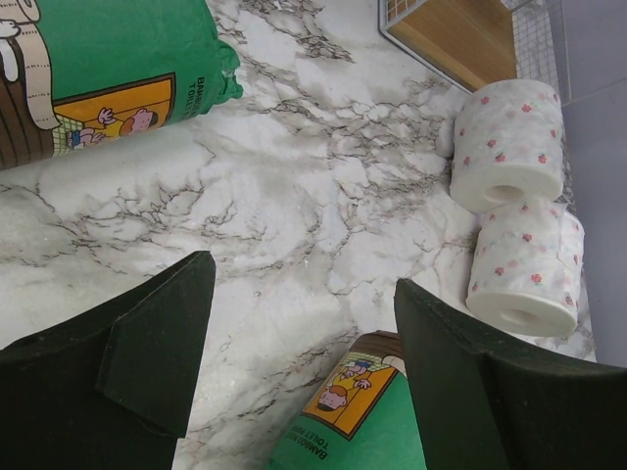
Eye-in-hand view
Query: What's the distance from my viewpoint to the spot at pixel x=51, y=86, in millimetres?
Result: 146 millimetres
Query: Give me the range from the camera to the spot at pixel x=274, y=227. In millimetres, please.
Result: 300 millimetres
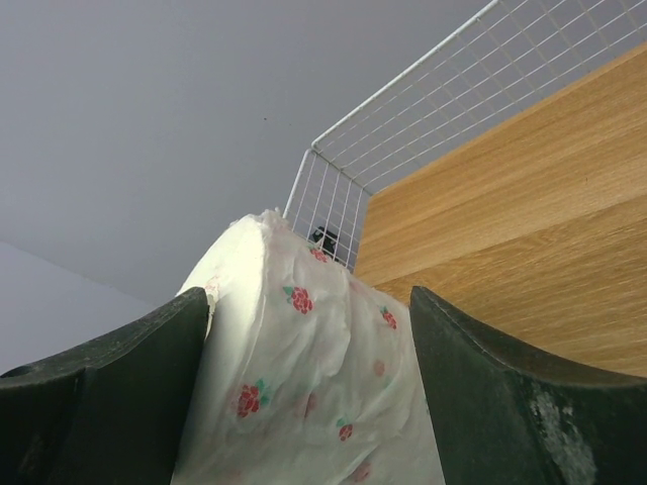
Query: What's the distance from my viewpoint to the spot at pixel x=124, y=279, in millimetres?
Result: 809 millimetres
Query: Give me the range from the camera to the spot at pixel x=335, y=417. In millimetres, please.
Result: 131 millimetres
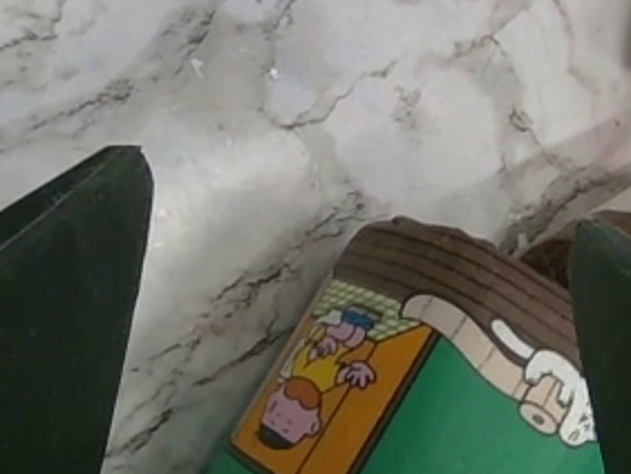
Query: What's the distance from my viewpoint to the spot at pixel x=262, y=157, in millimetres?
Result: 291 millimetres
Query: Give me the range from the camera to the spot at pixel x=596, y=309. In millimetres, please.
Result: 135 millimetres
